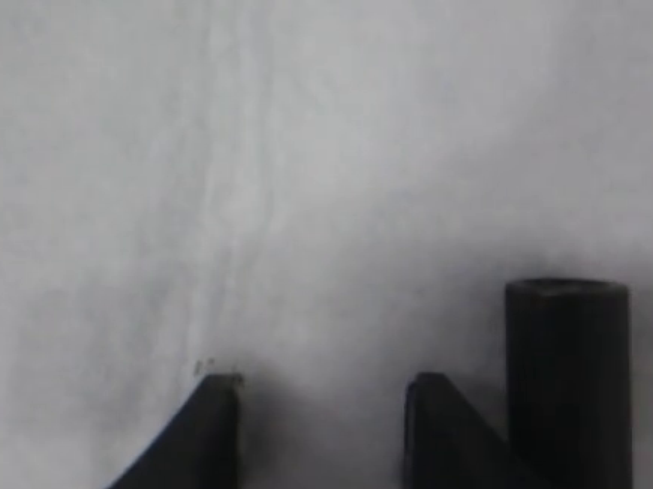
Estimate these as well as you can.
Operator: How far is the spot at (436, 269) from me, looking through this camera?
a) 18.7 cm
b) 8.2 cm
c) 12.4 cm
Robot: c
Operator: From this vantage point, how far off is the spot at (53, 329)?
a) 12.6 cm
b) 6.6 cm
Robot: a
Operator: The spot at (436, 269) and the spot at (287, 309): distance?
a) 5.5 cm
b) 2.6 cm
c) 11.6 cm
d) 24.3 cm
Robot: b
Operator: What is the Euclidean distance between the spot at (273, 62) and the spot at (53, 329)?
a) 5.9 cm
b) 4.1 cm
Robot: a
